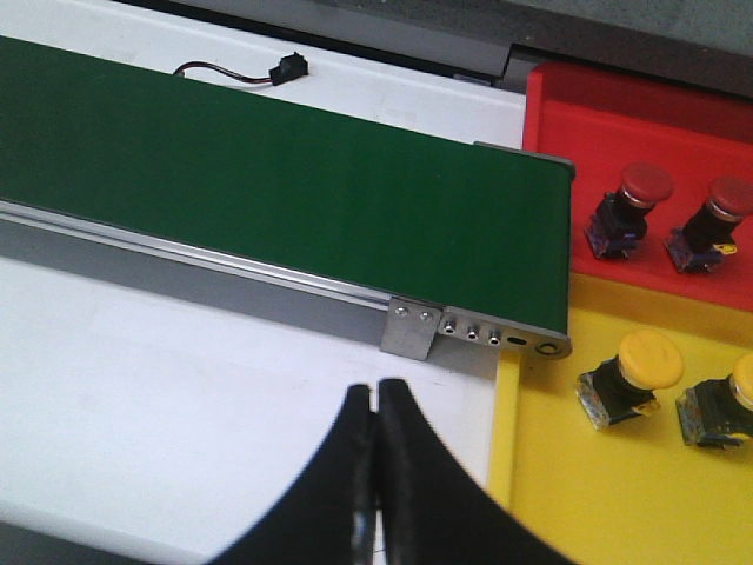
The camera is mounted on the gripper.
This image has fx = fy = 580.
Given the yellow tray at column 624, row 493 and the red button at column 647, row 181, which one is closer to the end-effector's fingertips?
Answer: The yellow tray
Is the yellow button at column 650, row 358 placed to the left of the hand? Reply YES or NO.
Answer: NO
Vertically in the image, from the yellow tray at column 624, row 493 to the yellow button at column 650, row 358: up or down?
Answer: Up
Would going 10 centimeters forward take the gripper's fingertips beyond the yellow button at column 650, row 358? Reply YES or NO.
Answer: NO
